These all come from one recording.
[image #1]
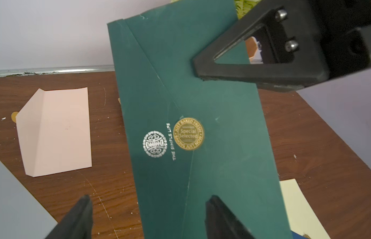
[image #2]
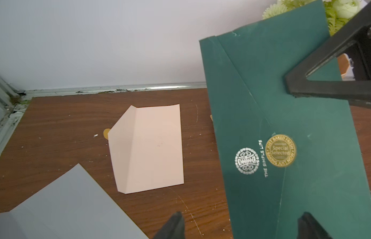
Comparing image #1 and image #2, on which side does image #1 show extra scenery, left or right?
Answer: right
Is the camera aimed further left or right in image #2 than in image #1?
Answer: left
